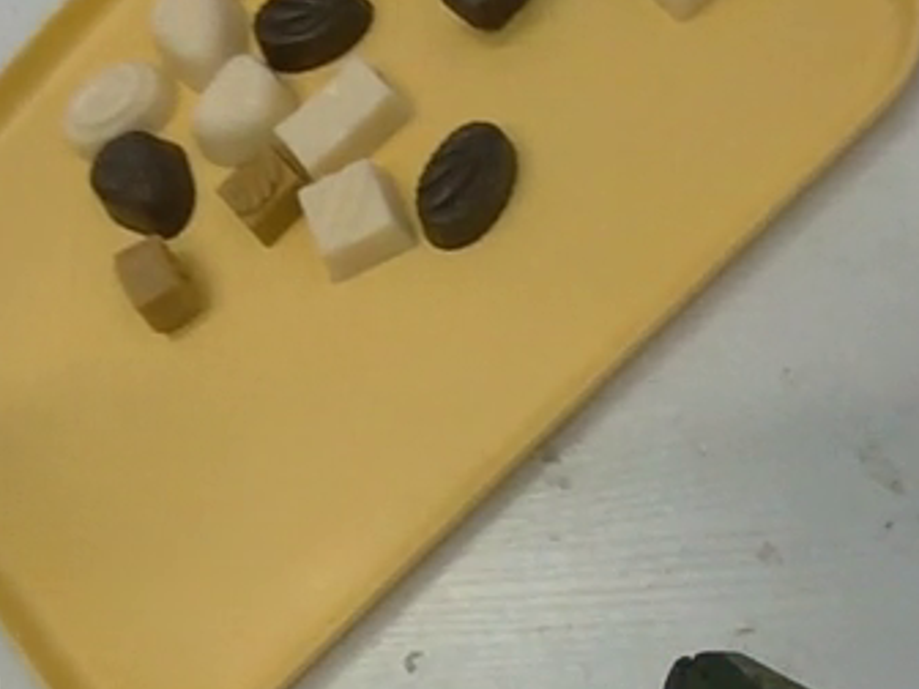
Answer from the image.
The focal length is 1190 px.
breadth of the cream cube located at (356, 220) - 25mm.
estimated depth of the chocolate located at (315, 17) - 352mm.
